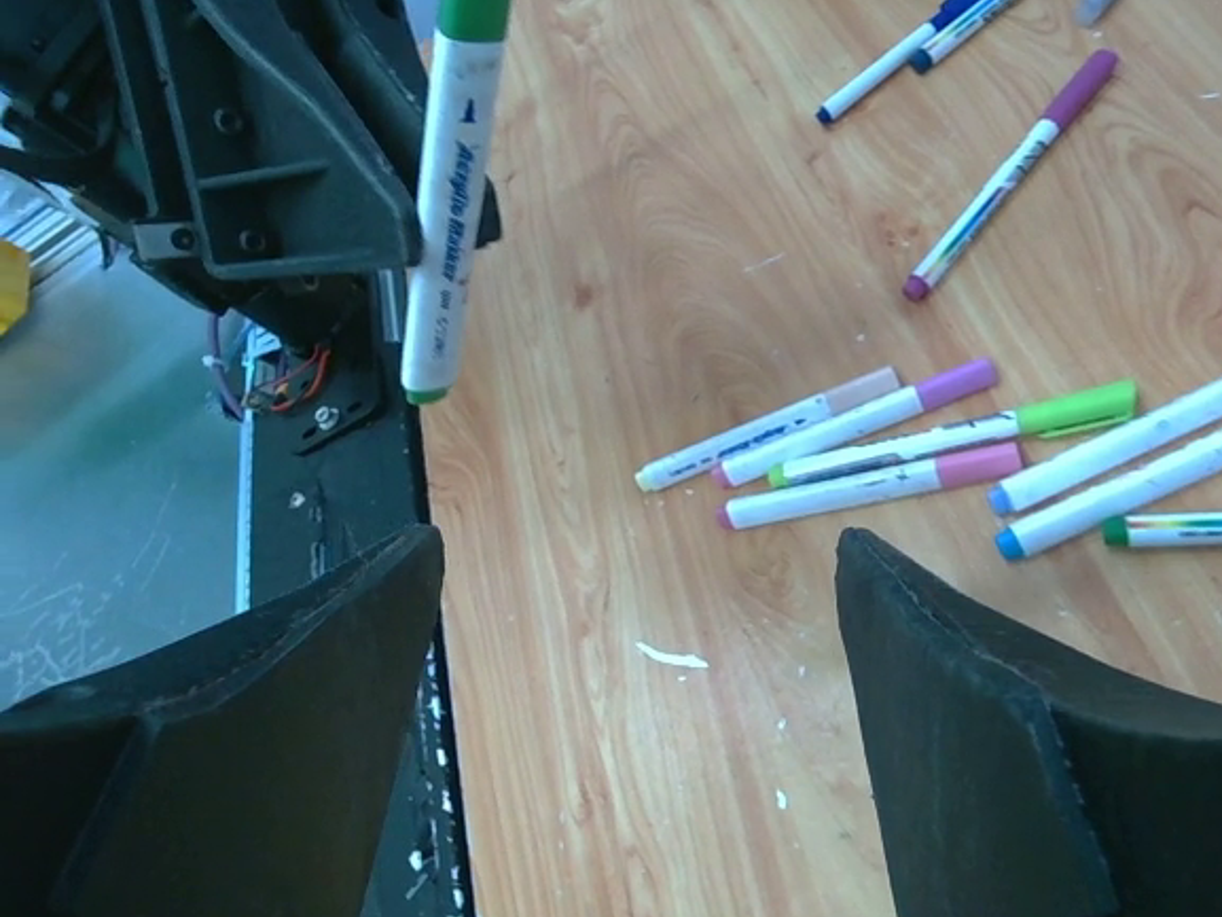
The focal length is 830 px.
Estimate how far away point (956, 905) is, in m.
0.089
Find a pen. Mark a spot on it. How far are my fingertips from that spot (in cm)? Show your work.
Where the fingertips would meet: pixel (635, 548), depth ≈ 14.9 cm
Pen: pixel (445, 270), depth ≈ 17.9 cm
Ahead = object depth - fingertip depth = 17.9 - 14.9 = 3.0 cm
Right of the fingertips ≈ -4.3 cm
Down from the fingertips ≈ -5.6 cm
Straight-line distance = sqrt(ahead^2 + right^2 + down^2) = sqrt(3.0^2 + (-4.3)^2 + (-5.6)^2) = 7.7 cm
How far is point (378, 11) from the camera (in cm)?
20.6
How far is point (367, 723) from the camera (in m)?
0.114
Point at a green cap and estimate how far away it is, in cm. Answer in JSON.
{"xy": [1108, 403], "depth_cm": 29.8}
